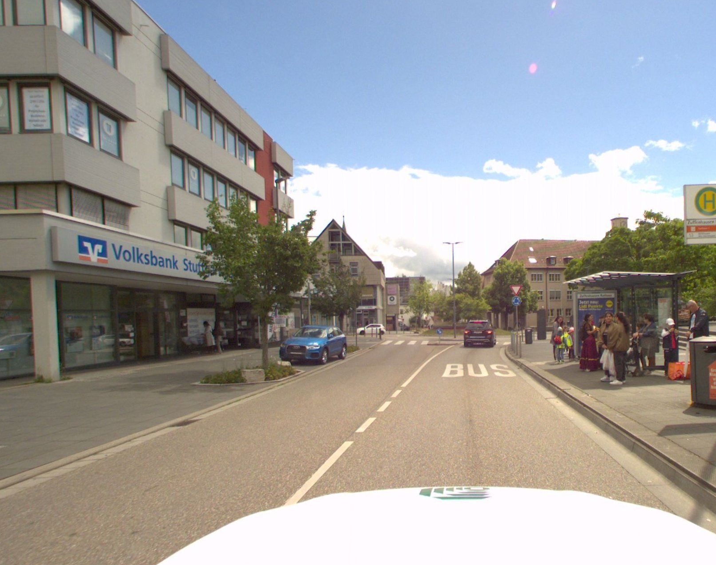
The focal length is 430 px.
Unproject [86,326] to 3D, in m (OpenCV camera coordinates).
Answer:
(-9.27, 1.65, 17.62)

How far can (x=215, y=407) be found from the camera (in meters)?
9.49

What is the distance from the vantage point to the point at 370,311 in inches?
2957

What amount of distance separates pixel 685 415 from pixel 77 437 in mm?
8798

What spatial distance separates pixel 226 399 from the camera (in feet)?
33.7

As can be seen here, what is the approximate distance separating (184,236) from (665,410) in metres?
24.2

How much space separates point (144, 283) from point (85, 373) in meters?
3.99

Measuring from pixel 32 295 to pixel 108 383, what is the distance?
4846 millimetres

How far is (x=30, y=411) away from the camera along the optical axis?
31.0ft

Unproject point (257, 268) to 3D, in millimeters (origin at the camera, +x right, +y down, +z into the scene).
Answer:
(-3193, -432, 15898)

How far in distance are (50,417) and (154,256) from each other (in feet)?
29.7

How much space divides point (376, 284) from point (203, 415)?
188ft

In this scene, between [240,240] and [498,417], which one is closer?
[498,417]

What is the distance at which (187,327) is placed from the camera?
23.8 meters

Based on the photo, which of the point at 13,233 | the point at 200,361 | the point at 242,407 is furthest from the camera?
the point at 200,361

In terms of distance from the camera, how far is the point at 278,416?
7.94 m

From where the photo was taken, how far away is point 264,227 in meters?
14.0

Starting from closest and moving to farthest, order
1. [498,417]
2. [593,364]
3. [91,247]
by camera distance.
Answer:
[498,417] < [593,364] < [91,247]

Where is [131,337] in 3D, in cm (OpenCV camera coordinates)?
(-1026, 270, 2292)

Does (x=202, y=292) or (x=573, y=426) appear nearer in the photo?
(x=573, y=426)

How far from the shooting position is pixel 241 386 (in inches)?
490

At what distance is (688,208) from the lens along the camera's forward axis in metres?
5.84

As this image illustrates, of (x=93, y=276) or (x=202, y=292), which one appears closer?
(x=93, y=276)
